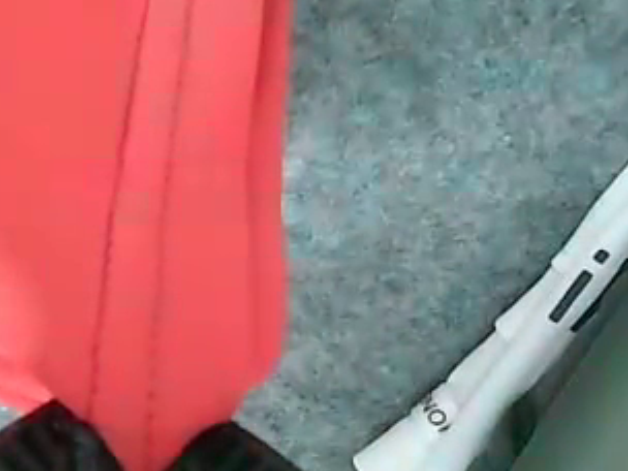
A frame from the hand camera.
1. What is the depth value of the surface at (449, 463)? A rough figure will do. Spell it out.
twenty centimetres
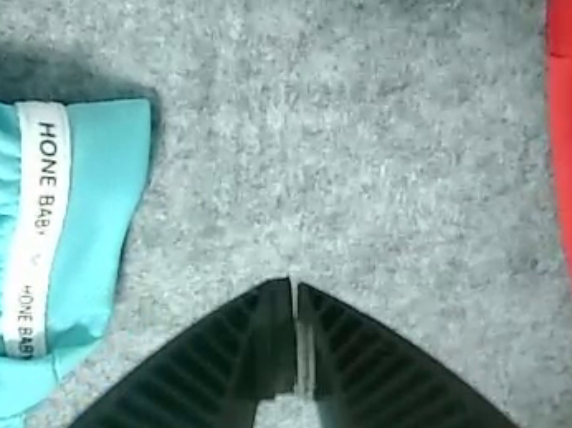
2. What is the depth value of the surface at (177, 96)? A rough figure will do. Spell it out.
seventeen centimetres
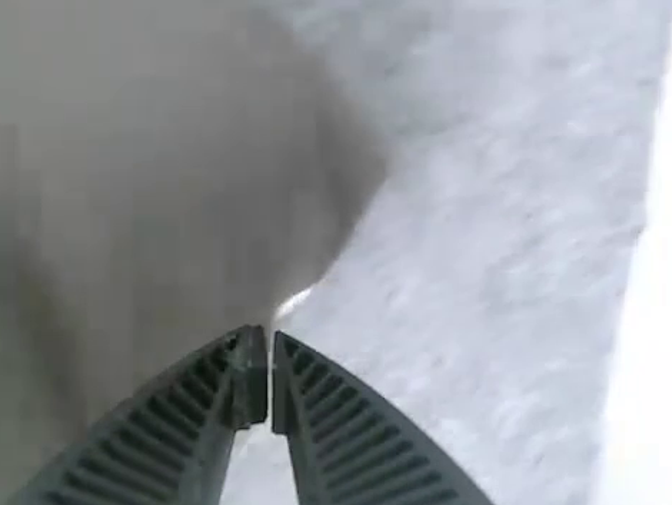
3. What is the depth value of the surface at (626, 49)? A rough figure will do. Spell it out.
twenty-eight centimetres
